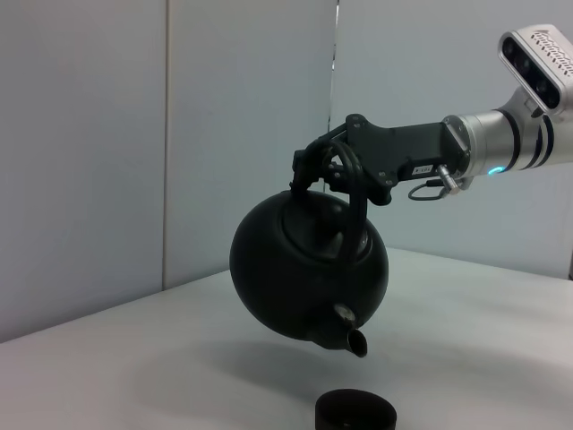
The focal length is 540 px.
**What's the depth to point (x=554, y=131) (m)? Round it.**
0.42 m.

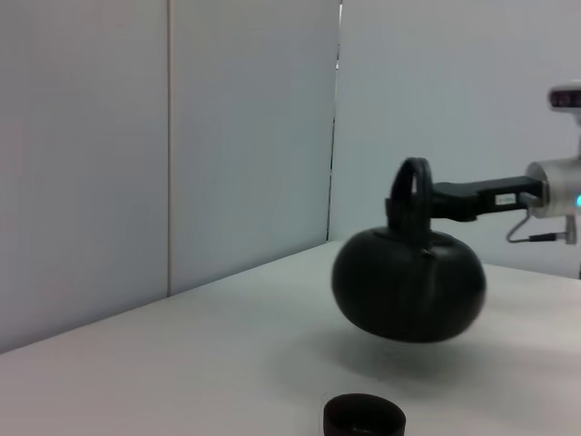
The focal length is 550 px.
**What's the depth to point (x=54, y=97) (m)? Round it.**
0.50 m.

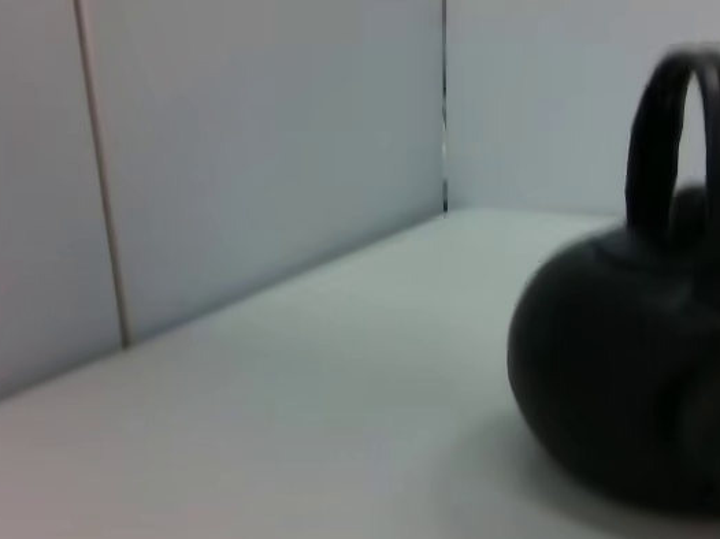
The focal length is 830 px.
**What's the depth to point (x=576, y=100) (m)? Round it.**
0.71 m.

